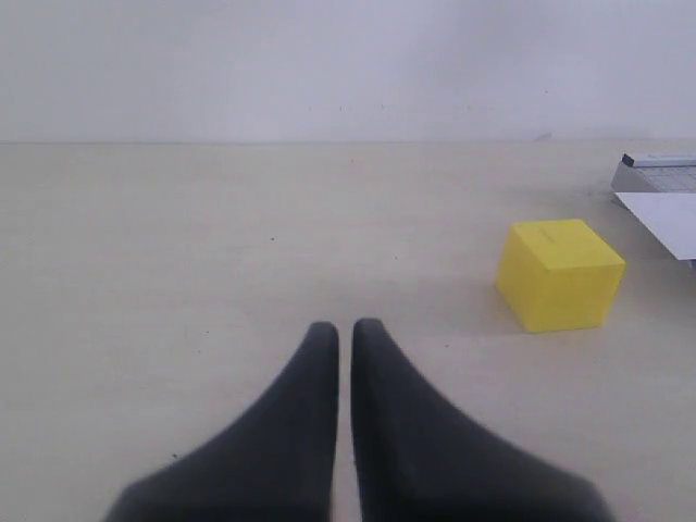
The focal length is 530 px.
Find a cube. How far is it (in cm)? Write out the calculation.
Position in the image: (559, 274)
Opposite edges: (496, 278), (622, 272)
Size in pixels = √((622 - 496)² + (278 - 272)²) = 126 px
Physical size ≈ 9.1 cm
Depth = focal length · physical size / size in pixels = 530 · 9.1 / 126 = 38.3 cm
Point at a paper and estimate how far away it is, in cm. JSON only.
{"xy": [668, 212], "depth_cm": 48.7}
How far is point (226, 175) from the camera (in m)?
0.58
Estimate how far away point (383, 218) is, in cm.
52.5
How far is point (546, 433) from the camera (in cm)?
32.0
